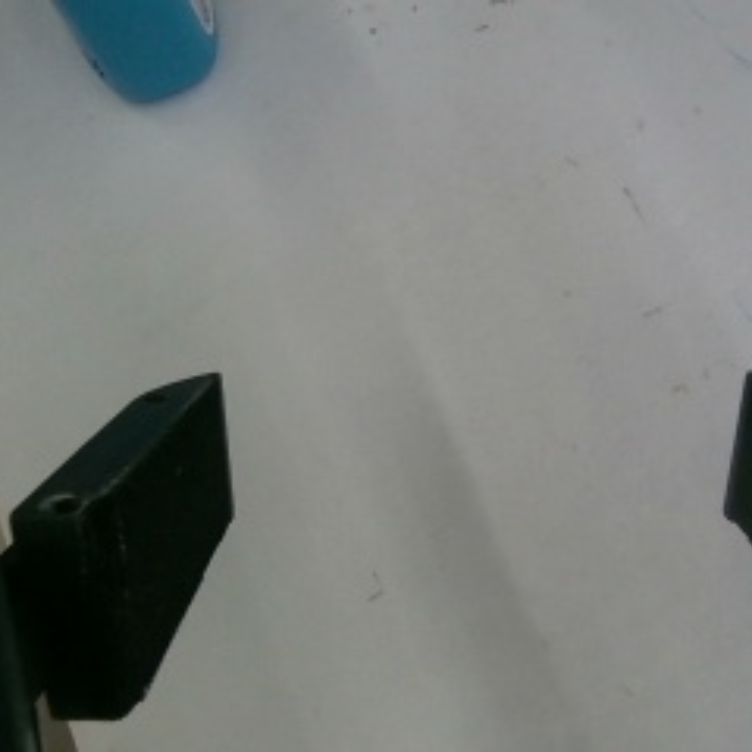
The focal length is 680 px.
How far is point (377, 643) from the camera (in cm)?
20.6
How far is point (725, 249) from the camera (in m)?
0.233
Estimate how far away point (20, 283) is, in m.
0.238
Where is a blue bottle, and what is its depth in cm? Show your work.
Location: (136, 39)
Edges: (83, 51), (214, 51)
Span in pixels = 214 - 83 = 131 px
True span ~ 4.4 cm
Distance from the camera = focal length * true span / span in pixels = 680 * 4.4 / 131 = 22.8 cm
